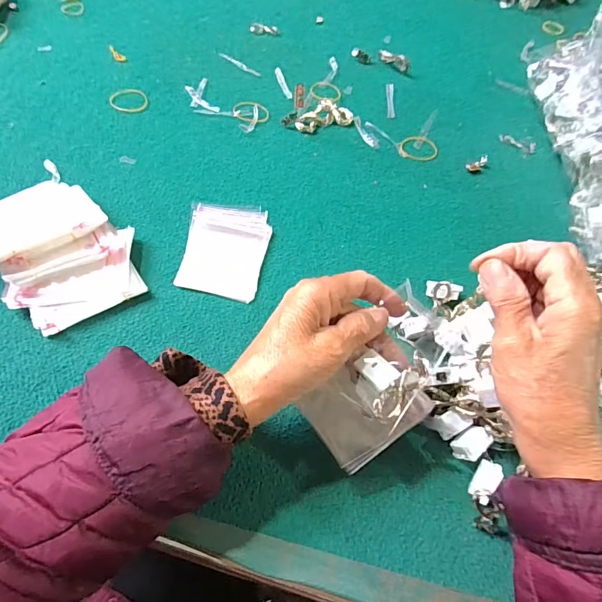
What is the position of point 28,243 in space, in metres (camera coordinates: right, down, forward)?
(-0.233, -0.048, 0.343)

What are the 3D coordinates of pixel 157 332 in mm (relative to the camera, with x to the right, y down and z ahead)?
(-125, 28, 353)

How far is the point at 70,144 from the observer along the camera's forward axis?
1.522ft

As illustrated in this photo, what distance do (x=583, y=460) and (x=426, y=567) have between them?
0.414ft

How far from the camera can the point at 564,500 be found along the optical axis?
0.758ft

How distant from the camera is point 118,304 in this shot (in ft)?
1.169

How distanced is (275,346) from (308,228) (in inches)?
8.53

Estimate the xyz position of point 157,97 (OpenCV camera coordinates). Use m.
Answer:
(-0.179, -0.248, 0.528)

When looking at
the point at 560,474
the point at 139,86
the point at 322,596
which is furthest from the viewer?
the point at 139,86

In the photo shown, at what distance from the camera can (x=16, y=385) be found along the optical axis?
1.008 feet

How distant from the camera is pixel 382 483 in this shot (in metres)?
0.312

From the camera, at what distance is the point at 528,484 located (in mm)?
248

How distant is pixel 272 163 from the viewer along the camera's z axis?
49.3 cm

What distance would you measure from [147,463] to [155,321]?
162mm

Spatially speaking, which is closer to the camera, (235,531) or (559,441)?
(559,441)

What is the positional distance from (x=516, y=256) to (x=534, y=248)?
0.034ft

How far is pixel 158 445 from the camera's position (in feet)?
0.729

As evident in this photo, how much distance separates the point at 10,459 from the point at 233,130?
419mm

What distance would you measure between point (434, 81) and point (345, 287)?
0.471 metres

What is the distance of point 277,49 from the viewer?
624 mm

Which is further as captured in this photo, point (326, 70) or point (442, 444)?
point (326, 70)

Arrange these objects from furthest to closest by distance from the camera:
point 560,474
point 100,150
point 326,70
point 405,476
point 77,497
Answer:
point 326,70
point 100,150
point 405,476
point 560,474
point 77,497

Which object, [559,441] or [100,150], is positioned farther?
[100,150]
